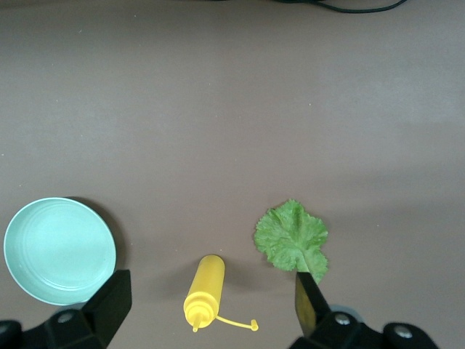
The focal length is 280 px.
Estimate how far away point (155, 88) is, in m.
0.477
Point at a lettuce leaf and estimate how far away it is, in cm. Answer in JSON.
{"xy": [290, 238], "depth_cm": 49.0}
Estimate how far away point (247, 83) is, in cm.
47.2
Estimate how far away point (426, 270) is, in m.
0.501
